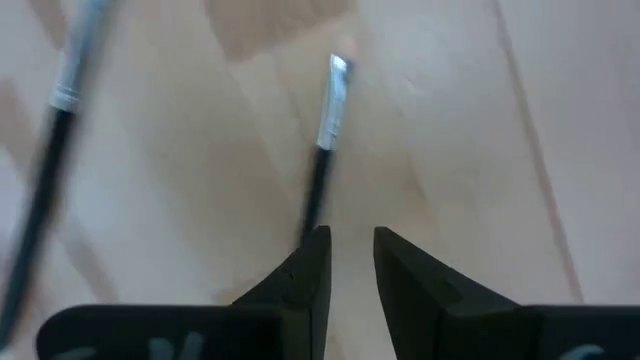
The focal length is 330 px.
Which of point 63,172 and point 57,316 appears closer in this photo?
point 57,316

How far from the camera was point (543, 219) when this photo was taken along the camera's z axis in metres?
0.119

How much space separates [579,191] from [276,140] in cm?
11.0

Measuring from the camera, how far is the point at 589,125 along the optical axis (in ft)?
0.369

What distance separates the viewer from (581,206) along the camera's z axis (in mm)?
118

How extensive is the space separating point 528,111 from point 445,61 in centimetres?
3.4

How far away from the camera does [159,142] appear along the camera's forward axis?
115 mm

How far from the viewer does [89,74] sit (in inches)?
4.38

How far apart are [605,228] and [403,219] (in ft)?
0.246

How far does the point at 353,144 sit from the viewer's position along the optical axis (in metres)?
0.114

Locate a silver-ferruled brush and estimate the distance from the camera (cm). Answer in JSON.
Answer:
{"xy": [330, 120], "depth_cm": 11.3}

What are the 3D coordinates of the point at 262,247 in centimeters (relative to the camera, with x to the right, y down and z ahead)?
(-2.2, 2.4, 12.2)

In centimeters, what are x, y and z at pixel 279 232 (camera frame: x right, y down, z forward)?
(-1.5, 1.8, 12.1)

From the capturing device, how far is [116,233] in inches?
4.77

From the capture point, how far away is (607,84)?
4.33 inches

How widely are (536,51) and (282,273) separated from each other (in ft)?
0.358

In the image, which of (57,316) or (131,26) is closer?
(57,316)
